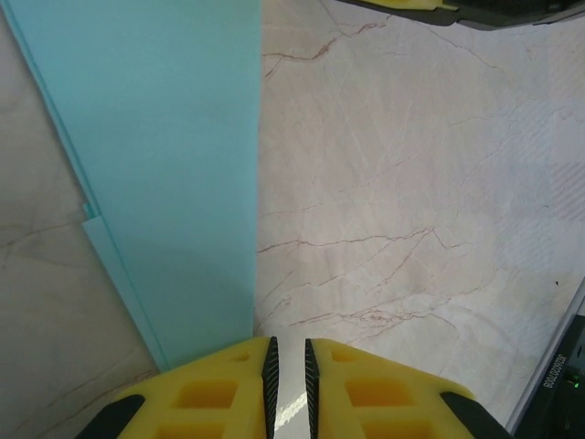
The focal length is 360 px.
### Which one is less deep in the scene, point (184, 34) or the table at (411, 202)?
point (184, 34)

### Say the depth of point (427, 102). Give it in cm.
14.5 centimetres

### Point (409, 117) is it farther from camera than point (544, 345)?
no

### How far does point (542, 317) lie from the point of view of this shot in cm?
27.6 centimetres

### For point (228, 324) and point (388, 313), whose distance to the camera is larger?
point (388, 313)

